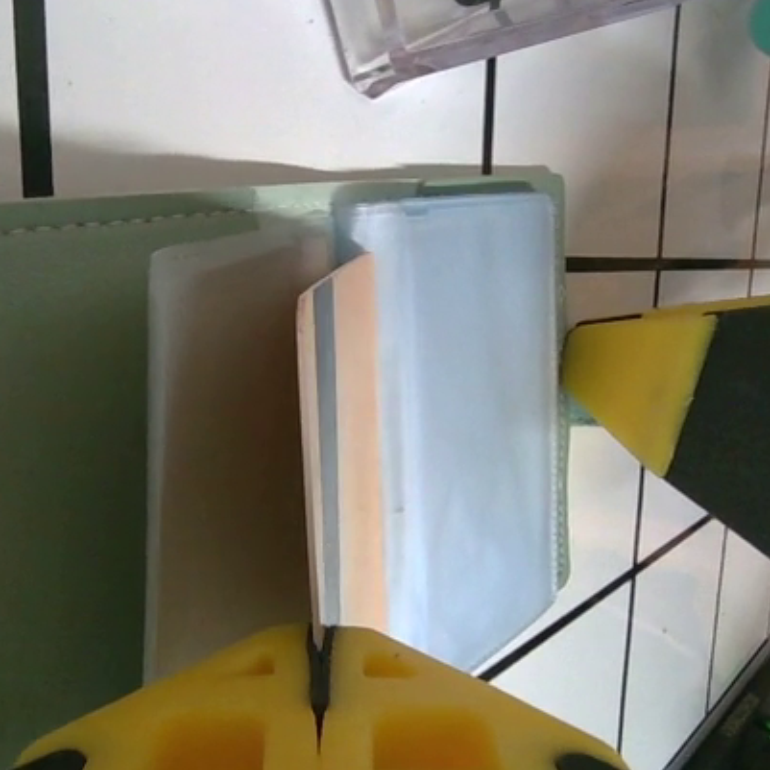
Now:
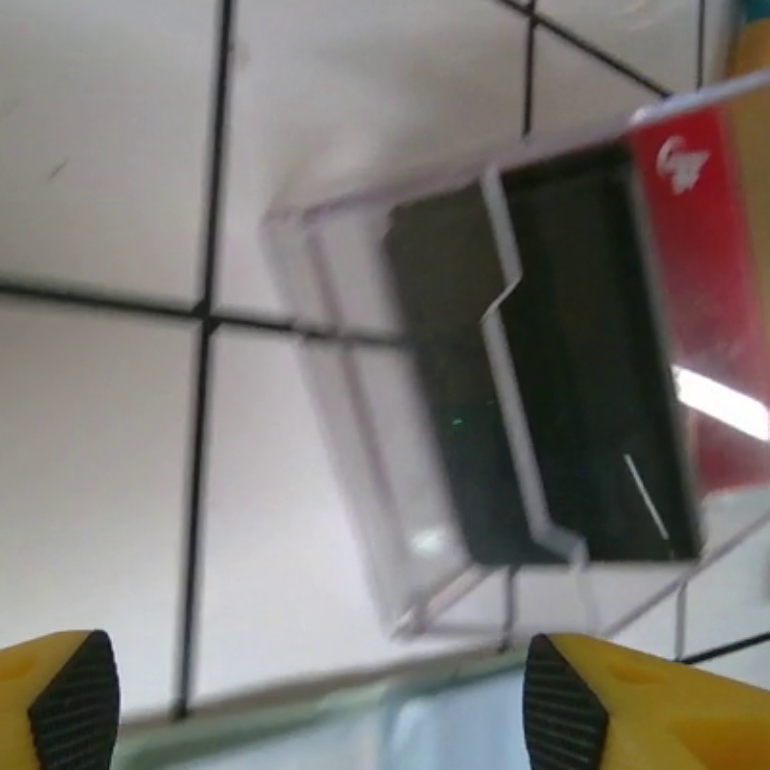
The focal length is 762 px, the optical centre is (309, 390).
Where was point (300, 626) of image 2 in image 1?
[220, 16]
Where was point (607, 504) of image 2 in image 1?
out of view
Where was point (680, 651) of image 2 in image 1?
[659, 255]
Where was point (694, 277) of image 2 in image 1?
out of view
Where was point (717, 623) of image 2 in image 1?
[692, 229]
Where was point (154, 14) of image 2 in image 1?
out of view
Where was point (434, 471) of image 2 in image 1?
out of view
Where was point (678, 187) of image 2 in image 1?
out of view
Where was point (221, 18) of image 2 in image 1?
out of view
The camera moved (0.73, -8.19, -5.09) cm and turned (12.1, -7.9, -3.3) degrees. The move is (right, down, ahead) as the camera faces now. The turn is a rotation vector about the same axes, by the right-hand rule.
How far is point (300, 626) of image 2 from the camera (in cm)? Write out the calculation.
Same point in image 1: (220, 16)
Lens distortion: small
Without the rotation = (220, 16) rotated by (-12.1, 7.9, 3.3) degrees = (344, 200)
Shift in y = 200 − 626 = -426 px
Pixels from centre = 200 − 390 = -190 px
Depth = (focal length × move down − pixels from centre × move ahead) / shift = (762 × (-8.19) − (-190) × (-5.09)) / (-426) = (-6240.78 − 967.1) / (-426) = -7207.88 / (-426) = 16.9 cm
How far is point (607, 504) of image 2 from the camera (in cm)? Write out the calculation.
Same point in image 1: out of view, so can't triangulate
Depth by eye ≈ 16.7 cm
